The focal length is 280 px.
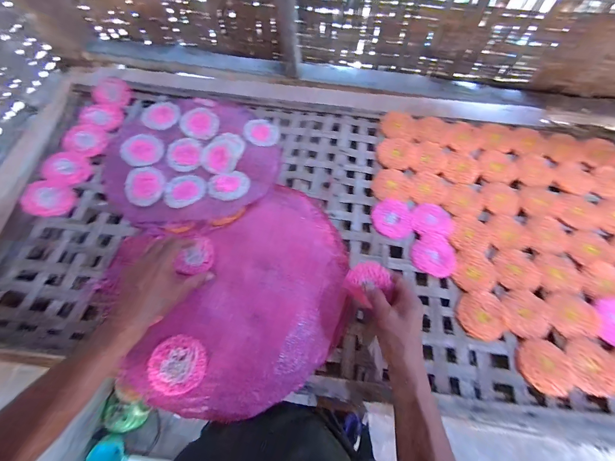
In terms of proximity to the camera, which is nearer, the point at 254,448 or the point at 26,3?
the point at 254,448

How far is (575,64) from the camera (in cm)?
75.5

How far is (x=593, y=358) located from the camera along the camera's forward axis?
433mm

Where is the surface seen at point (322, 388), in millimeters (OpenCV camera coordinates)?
(22, 234, 406)

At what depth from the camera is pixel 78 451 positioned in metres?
1.076

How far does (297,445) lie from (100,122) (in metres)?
0.722

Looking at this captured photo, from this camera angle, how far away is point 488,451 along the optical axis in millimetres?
1144

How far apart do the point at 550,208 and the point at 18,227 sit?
1021 mm

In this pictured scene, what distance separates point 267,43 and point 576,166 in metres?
0.865

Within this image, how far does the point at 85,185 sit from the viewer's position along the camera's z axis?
553 millimetres

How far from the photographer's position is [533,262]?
0.508m

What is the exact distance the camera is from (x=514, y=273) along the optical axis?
498 mm

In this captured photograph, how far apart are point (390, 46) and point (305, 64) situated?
256 millimetres

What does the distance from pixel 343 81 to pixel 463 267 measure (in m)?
0.673

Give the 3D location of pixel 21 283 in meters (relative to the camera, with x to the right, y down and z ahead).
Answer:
(-0.484, 0.090, 0.466)

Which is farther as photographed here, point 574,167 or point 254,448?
point 574,167

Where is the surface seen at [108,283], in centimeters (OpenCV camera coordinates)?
(-34.2, 9.1, 47.2)

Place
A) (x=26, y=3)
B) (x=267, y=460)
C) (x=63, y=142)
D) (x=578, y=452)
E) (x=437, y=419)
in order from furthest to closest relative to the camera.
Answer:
(x=578, y=452), (x=26, y=3), (x=63, y=142), (x=267, y=460), (x=437, y=419)

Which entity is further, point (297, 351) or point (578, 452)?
point (578, 452)

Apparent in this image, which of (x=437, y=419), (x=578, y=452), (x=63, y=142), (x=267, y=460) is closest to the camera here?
(x=437, y=419)

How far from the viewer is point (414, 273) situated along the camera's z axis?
19.70 inches

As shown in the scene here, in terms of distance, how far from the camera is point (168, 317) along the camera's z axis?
42.8cm

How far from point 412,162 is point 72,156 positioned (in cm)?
70.1
